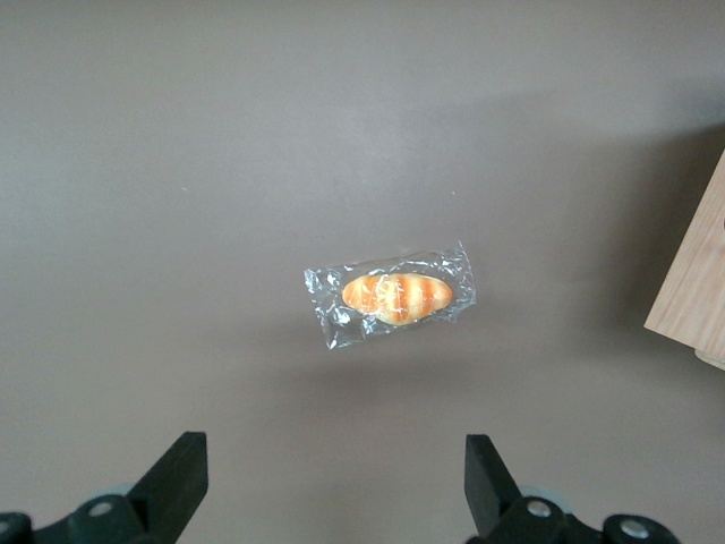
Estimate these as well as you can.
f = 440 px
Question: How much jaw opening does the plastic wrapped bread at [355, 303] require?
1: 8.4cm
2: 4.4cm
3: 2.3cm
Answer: 1

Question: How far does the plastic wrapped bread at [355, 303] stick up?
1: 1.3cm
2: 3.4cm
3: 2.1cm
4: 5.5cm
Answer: 2

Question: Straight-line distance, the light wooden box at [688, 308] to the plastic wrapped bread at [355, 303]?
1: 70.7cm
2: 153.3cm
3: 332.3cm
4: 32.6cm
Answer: 4

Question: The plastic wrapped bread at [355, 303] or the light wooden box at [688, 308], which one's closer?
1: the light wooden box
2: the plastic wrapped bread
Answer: 1

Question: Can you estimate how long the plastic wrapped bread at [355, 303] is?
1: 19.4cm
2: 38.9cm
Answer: 1

